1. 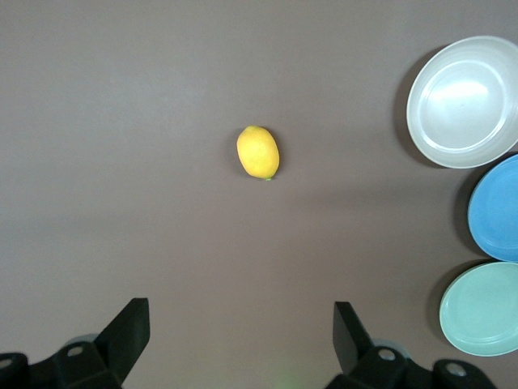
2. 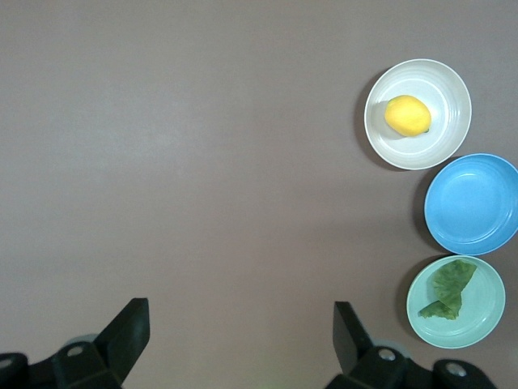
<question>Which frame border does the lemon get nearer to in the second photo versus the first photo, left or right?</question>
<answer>Right.</answer>
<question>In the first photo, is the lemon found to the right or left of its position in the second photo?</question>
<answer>Left.</answer>
